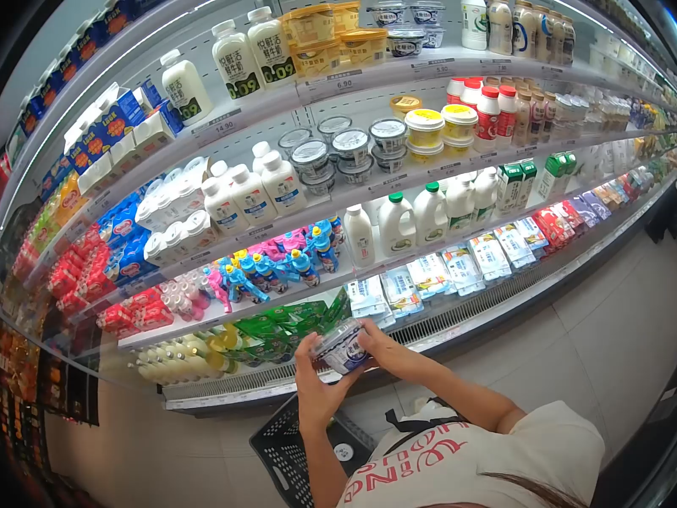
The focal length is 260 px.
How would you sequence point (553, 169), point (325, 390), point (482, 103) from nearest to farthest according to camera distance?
point (325, 390)
point (482, 103)
point (553, 169)

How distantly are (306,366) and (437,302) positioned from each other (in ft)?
2.726

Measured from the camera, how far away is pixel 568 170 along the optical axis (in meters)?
0.731

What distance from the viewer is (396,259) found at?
2.865ft

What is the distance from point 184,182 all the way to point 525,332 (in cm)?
187.1

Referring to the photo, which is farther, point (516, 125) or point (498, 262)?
point (498, 262)

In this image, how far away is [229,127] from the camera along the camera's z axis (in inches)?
15.37

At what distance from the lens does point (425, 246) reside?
872 millimetres

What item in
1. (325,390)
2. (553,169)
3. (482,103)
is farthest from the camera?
(553,169)

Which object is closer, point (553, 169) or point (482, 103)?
point (482, 103)

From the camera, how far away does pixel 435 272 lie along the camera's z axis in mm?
966

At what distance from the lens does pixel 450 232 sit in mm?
839

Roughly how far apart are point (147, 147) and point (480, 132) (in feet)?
2.535

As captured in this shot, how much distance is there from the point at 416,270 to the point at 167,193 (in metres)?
0.907

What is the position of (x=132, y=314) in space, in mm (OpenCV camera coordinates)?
(-957, 272, 895)

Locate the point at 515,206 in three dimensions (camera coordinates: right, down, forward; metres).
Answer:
(0.686, -0.187, 0.830)

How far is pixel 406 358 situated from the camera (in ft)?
1.133

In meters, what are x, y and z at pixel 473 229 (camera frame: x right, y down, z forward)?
(0.488, -0.091, 0.856)

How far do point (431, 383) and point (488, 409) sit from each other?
0.130 m

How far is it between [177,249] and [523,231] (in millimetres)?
1350

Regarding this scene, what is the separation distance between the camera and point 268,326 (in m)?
1.080

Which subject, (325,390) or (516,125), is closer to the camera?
(325,390)

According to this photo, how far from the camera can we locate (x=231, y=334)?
1062mm
